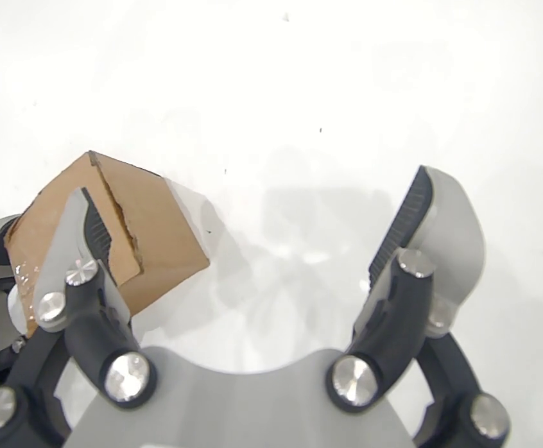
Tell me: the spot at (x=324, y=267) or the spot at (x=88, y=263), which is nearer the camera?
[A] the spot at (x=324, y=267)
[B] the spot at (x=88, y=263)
B
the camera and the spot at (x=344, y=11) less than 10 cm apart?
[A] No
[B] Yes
A
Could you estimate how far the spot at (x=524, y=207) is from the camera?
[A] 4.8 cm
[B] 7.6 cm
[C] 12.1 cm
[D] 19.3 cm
D
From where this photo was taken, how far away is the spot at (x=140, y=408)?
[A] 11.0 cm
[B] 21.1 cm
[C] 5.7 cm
C
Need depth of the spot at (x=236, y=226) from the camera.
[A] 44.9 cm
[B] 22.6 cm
B
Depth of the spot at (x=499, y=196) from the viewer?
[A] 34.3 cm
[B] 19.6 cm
B
